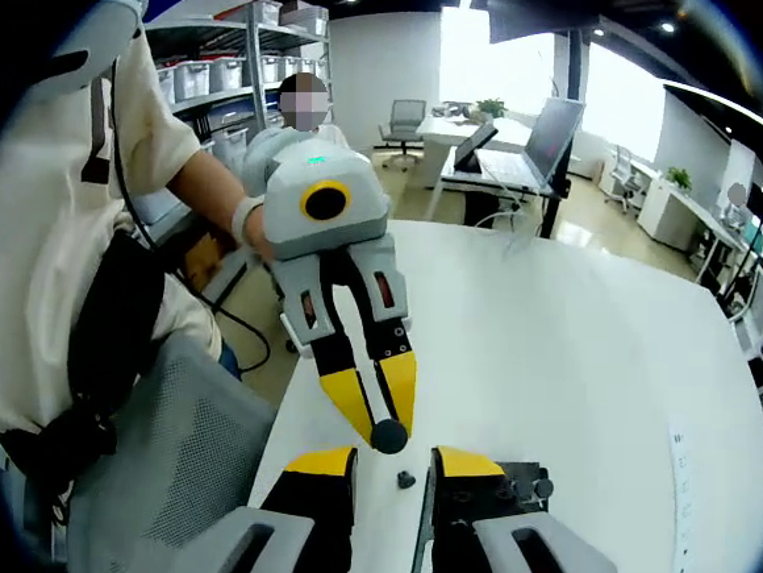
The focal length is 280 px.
width (the dark rubber stopper at (x=388, y=437)) (mm) ... 18
the dark rubber stopper at (x=388, y=437) range from camera (mm) ... 133
